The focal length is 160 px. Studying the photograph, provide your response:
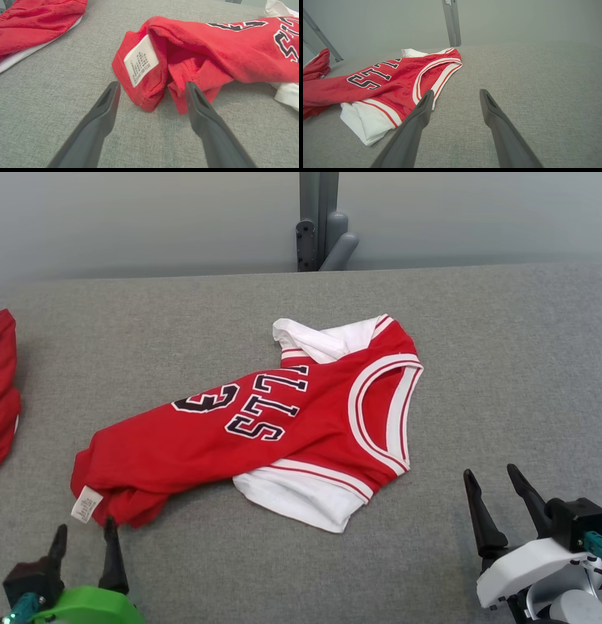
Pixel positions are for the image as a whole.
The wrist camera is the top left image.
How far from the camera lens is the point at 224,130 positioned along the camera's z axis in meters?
0.073

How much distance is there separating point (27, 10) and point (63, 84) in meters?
0.118

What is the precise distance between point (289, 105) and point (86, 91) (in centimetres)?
20.8

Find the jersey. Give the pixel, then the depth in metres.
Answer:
[233,50], 0.144 metres

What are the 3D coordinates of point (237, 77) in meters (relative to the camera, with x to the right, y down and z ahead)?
(0.081, -0.006, 0.151)

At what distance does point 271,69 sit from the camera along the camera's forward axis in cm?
15.2

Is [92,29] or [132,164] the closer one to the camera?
[132,164]

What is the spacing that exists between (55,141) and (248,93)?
19.0 centimetres

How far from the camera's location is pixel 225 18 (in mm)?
277

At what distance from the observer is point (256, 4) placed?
0.630 metres

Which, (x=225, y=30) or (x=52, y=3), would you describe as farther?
(x=52, y=3)

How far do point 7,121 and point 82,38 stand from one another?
0.124m

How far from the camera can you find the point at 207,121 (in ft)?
0.261

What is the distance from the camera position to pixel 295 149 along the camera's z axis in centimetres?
14.2

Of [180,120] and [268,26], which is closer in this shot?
[180,120]

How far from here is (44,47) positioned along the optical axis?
0.648 ft

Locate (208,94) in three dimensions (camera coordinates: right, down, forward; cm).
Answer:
(5.3, 0.9, 14.8)

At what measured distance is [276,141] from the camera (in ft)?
0.475
